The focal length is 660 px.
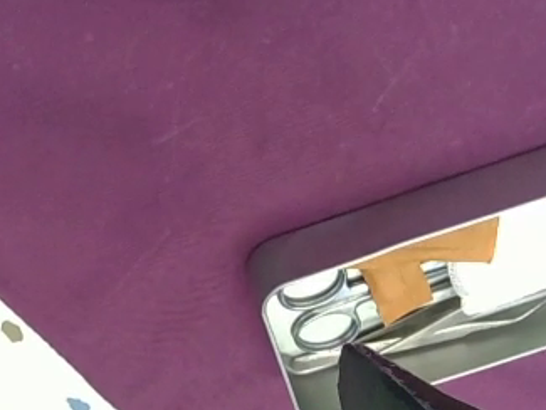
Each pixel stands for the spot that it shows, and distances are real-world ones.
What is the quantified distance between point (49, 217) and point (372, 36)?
0.134m

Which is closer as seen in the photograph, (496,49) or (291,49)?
(291,49)

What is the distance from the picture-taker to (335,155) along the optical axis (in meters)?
0.258

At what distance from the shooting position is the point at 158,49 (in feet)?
0.716

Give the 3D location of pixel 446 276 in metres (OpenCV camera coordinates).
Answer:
(0.077, 0.033, 0.307)

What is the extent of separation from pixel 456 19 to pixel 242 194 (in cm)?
9.7

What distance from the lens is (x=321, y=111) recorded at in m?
0.246

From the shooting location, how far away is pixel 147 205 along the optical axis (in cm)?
24.9

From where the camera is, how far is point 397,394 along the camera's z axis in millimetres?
113

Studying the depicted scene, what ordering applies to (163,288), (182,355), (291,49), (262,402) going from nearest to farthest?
(291,49) → (163,288) → (182,355) → (262,402)

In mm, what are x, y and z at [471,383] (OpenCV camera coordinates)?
(104, 95, 355)

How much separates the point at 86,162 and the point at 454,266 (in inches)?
6.55

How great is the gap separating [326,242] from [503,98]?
85 mm

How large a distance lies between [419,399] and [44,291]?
0.190 meters

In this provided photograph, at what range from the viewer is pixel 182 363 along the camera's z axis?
299mm

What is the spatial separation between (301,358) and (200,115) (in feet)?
0.455

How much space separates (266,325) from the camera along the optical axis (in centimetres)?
27.3

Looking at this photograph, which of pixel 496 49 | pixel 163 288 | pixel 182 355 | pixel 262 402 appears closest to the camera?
pixel 496 49

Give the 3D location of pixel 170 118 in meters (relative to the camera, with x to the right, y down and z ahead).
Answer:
(-0.037, -0.031, 0.232)

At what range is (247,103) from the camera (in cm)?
23.7

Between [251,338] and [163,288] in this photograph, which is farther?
[251,338]

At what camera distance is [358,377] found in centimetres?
13.5
